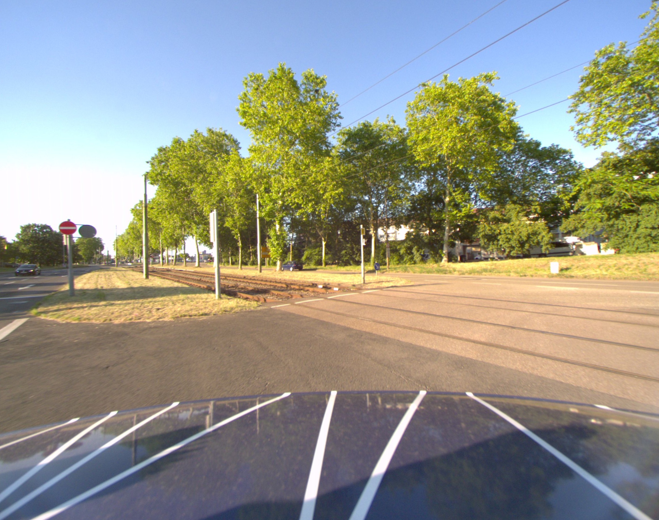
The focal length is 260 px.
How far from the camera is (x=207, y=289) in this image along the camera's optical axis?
51.0 ft

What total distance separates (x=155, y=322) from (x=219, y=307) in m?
2.03

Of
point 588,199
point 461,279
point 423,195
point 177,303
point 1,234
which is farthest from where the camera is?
point 1,234

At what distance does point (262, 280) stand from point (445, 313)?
626 inches

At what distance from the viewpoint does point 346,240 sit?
5444cm

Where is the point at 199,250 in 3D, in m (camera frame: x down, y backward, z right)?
(-1.76, -49.63, -24.15)

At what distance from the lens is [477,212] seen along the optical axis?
29.3m

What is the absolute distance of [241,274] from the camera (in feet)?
92.1

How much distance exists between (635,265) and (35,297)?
3627 centimetres

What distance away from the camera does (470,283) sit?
1579 centimetres

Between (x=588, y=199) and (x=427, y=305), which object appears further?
(x=588, y=199)

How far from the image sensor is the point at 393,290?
41.2 ft

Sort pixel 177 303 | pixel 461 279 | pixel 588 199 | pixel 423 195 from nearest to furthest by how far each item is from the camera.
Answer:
pixel 177 303, pixel 461 279, pixel 588 199, pixel 423 195

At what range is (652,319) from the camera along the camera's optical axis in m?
6.16

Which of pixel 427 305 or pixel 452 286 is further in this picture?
pixel 452 286

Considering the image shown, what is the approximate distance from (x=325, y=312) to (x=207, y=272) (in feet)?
92.2

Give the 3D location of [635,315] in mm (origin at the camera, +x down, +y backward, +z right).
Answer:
(1387, -6467, 7713)

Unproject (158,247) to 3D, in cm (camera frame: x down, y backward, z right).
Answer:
(-361, -7995, -5131)

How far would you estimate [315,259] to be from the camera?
54145 millimetres

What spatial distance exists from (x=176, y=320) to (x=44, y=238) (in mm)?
105183

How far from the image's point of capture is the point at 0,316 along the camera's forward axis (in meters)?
8.86

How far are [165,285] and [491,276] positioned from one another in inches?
940

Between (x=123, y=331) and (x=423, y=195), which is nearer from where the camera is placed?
(x=123, y=331)
